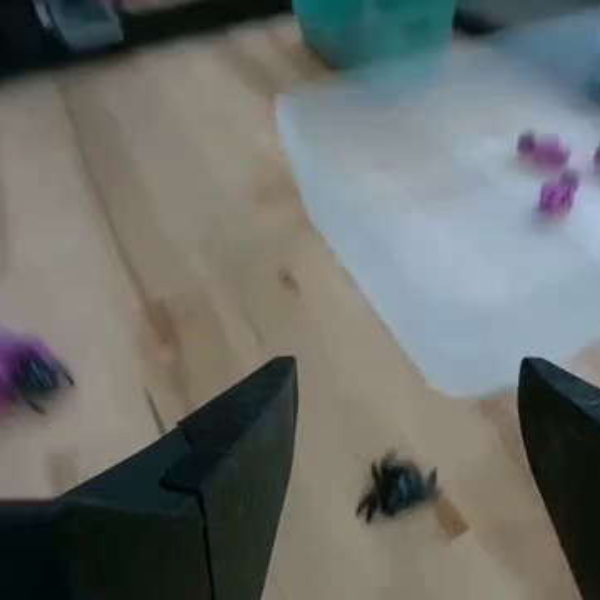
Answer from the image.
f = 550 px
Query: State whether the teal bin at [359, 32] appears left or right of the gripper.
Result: left
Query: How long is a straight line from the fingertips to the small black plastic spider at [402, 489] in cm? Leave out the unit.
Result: 10.8
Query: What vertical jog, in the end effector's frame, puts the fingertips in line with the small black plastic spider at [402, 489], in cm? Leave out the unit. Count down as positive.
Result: 8.3
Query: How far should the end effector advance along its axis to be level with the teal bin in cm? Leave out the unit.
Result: 35.3
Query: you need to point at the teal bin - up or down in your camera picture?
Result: up
